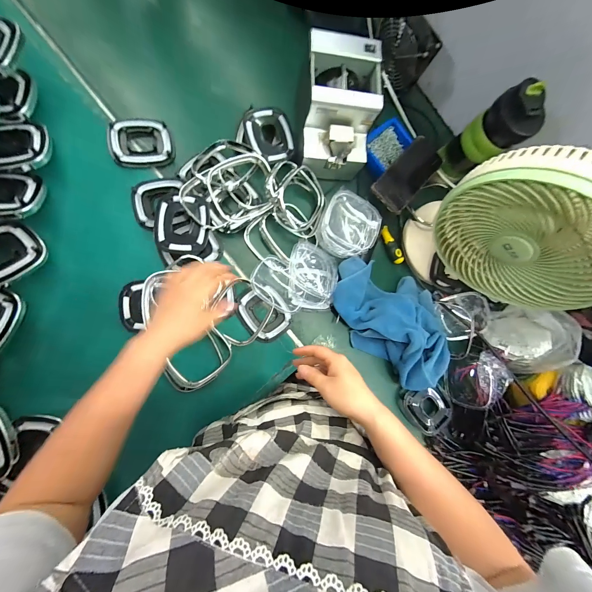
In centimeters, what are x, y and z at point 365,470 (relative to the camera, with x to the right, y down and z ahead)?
(8.0, 20.3, 30.9)

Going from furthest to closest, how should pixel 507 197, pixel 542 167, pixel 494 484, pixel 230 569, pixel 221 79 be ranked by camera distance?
pixel 221 79
pixel 494 484
pixel 507 197
pixel 542 167
pixel 230 569

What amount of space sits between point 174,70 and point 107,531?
3.089ft

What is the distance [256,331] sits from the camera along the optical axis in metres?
0.51

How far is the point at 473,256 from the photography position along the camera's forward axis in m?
0.43

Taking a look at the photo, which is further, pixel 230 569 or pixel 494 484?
pixel 494 484

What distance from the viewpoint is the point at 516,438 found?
535 mm

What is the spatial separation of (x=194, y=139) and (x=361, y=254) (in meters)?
0.63

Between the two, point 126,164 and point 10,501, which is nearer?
point 10,501

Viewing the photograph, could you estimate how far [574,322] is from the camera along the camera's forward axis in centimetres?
48.6

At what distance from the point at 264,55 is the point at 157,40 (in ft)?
0.94

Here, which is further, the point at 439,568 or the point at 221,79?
the point at 221,79

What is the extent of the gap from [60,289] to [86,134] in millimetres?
303

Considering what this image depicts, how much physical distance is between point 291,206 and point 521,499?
75.2cm

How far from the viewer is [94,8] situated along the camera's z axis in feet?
1.82

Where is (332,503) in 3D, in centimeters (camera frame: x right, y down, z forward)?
(3.3, 18.3, 23.6)

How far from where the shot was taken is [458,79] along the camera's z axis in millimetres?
809

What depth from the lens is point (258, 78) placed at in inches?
31.92

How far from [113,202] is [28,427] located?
1.449 feet

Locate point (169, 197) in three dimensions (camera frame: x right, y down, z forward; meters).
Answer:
(-0.230, -0.179, 0.486)

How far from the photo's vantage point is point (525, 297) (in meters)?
0.41

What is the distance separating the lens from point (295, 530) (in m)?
0.21

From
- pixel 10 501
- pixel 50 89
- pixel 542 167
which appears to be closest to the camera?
pixel 10 501
